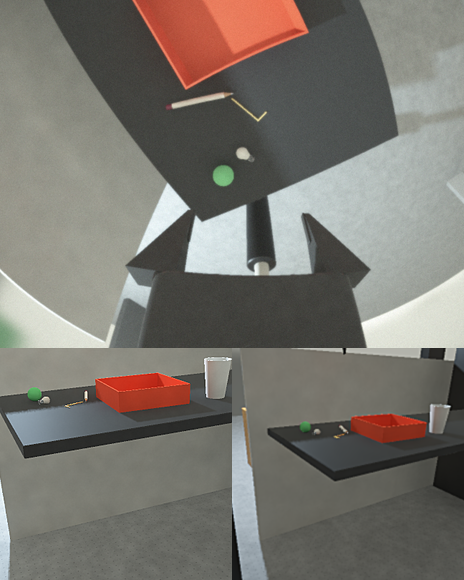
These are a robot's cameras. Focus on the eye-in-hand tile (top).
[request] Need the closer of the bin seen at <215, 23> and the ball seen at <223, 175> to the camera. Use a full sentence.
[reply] Between the bin seen at <215, 23> and the ball seen at <223, 175>, the lens is nearest to the bin.
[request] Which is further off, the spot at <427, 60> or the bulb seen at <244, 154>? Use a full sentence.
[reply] Of the spot at <427, 60> and the bulb seen at <244, 154>, the one sitting further away is the spot at <427, 60>.
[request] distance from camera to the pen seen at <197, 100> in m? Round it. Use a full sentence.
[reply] The z-distance from the camera to the pen seen at <197, 100> is 0.39 m.
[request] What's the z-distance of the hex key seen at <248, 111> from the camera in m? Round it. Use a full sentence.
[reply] The hex key seen at <248, 111> is at a depth of 0.40 m.
